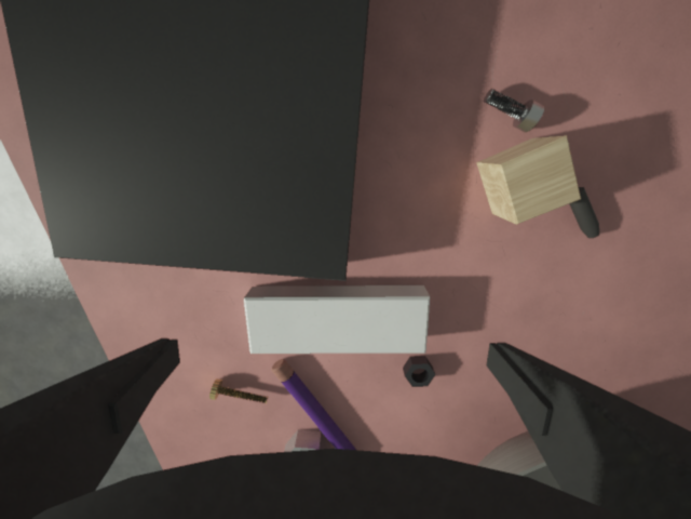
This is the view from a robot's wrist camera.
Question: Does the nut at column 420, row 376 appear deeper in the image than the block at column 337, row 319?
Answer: Yes.

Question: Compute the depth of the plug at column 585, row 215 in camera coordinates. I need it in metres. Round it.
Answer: 0.20 m.

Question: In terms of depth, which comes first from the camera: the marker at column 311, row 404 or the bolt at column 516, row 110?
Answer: The bolt.

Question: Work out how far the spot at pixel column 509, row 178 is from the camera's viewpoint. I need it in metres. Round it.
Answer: 0.17 m.

